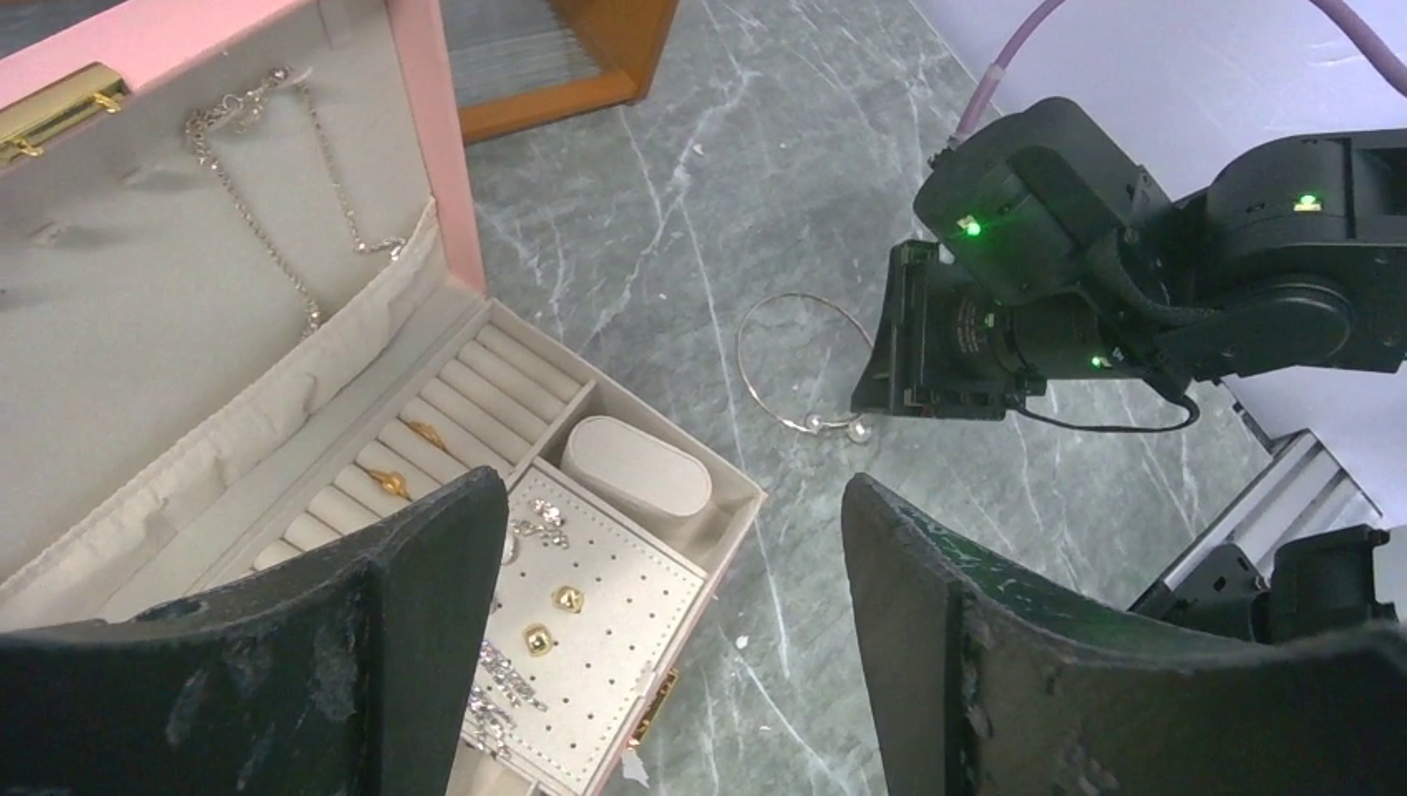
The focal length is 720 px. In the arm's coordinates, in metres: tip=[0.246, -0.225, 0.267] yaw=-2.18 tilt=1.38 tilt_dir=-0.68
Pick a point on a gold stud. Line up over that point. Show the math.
Gold stud: at (569, 597)
Going straight down, the gripper lands at: (548, 632)
Gap right in the image ≈ 0.008 m
Gap up in the image ≈ 0.015 m
Image right, in the arm's axes = (cos(yaw), sin(yaw)) = (cos(-2.18), sin(-2.18)) = (-0.572, -0.820)
Image up, in the arm's axes = (-sin(yaw), cos(yaw)) = (0.820, -0.572)
Move = gap right × image right + gap up × image up = 0.008 × (-0.572, -0.820) + 0.015 × (0.820, -0.572) = (0.008, -0.015) m
Goal = tip + move = (0.246, -0.225) + (0.008, -0.015) = (0.254, -0.240) m
Distance to move = √(0.008² + (-0.015)²) = 0.017 m
Lined up already (within 0.02 m)? 0.017 < 0.02, so yes
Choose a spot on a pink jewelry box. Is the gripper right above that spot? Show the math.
Pink jewelry box: at (193, 422)
Going straight down, the gripper lands at: (548, 632)
Gap right in the image ≈ -0.137 m
Gap up in the image ≈ 0.055 m
Image right, in the arm's axes = (cos(yaw), sin(yaw)) = (cos(-2.18), sin(-2.18)) = (-0.572, -0.820)
Image up, in the arm's axes = (-sin(yaw), cos(yaw)) = (0.820, -0.572)
Move = gap right × image right + gap up × image up = -0.137 × (-0.572, -0.820) + 0.055 × (0.820, -0.572) = (0.123, 0.081) m
Goal = tip + move = (0.246, -0.225) + (0.123, 0.081) = (0.369, -0.144) m
Distance to move = √(0.123² + 0.081²) = 0.147 m
Lined up (within 0.02 m)? 0.147 ≥ 0.02, so no
